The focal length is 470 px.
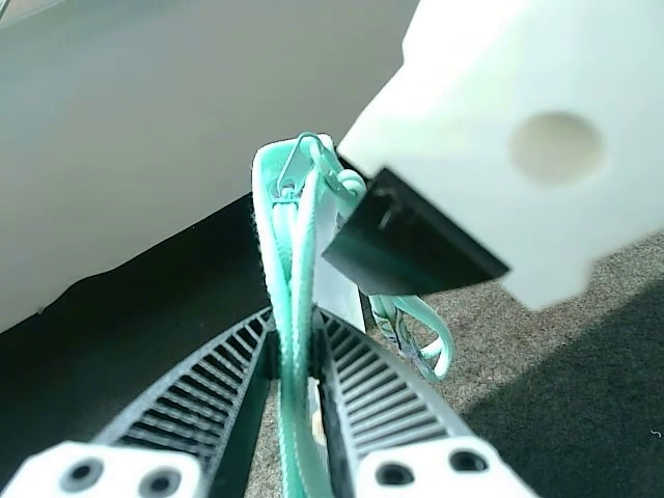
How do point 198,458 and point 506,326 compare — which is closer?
point 198,458

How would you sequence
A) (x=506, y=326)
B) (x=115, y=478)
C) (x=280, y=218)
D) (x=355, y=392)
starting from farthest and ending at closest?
1. (x=506, y=326)
2. (x=280, y=218)
3. (x=355, y=392)
4. (x=115, y=478)

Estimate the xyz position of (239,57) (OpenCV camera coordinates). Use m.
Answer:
(-0.090, -0.184, 0.453)

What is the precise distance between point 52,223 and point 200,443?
464mm

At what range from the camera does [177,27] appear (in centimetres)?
41.7

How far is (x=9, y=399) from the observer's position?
42.8 centimetres

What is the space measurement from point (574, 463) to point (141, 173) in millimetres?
440

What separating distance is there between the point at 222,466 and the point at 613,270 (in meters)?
0.349

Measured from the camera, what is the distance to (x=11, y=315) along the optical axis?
0.503m

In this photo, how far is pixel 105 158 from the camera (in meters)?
0.455

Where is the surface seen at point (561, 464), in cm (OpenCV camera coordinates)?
(13.0, 12.2, 26.6)

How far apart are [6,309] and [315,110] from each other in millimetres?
392

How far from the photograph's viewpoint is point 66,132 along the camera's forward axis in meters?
0.426

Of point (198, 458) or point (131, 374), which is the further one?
point (131, 374)

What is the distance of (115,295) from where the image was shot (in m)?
0.492

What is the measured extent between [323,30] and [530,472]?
419 millimetres

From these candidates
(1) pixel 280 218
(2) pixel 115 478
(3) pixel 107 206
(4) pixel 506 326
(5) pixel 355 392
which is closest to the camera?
(2) pixel 115 478

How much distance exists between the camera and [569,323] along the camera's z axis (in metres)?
0.325

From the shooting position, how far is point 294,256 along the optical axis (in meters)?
0.130

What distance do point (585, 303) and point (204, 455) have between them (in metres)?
0.321

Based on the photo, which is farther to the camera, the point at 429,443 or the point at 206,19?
the point at 206,19

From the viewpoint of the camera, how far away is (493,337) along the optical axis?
0.332m

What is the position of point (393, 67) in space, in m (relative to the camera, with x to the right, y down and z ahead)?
(0.069, -0.203, 0.530)
